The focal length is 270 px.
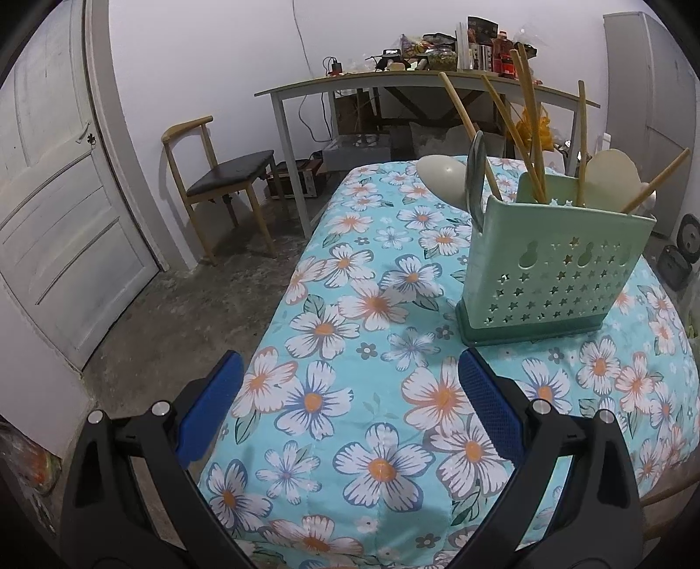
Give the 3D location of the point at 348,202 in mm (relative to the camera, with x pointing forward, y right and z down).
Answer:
(439, -5, -127)

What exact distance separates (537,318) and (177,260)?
58.98 inches

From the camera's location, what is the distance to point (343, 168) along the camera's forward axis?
1.10m

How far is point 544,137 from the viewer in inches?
48.39

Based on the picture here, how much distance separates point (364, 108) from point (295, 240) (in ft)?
3.25

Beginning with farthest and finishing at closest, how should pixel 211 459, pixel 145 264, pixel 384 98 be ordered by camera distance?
pixel 384 98
pixel 145 264
pixel 211 459

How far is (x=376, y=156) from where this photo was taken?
1039 mm

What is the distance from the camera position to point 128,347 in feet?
2.91

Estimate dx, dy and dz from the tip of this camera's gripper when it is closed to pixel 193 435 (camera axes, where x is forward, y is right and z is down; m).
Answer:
(-0.068, -0.049, 0.014)

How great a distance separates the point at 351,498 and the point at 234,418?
0.12 metres

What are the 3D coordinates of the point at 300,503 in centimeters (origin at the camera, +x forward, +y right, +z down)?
(14.1, -3.7, 16.3)

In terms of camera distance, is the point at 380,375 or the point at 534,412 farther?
the point at 380,375

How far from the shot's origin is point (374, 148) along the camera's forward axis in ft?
3.35

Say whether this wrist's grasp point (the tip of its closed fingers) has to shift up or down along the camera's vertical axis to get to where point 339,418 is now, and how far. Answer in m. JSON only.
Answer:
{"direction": "down", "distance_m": 0.073}

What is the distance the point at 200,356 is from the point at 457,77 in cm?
127.3

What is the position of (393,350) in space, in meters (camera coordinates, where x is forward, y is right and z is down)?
(0.231, 0.037, 0.064)

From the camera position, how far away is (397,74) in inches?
25.57

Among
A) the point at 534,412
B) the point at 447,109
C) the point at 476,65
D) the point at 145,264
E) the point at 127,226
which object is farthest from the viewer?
the point at 447,109

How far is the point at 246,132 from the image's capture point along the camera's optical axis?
1.40 meters

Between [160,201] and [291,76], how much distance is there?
1409 millimetres

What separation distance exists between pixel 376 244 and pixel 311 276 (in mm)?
94

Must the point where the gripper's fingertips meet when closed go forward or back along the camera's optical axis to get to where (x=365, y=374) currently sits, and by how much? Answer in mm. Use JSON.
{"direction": "forward", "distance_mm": 85}

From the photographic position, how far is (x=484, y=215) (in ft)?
0.54

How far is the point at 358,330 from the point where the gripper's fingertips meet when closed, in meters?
0.12

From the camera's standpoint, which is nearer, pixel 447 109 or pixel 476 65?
pixel 476 65

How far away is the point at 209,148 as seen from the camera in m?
1.15
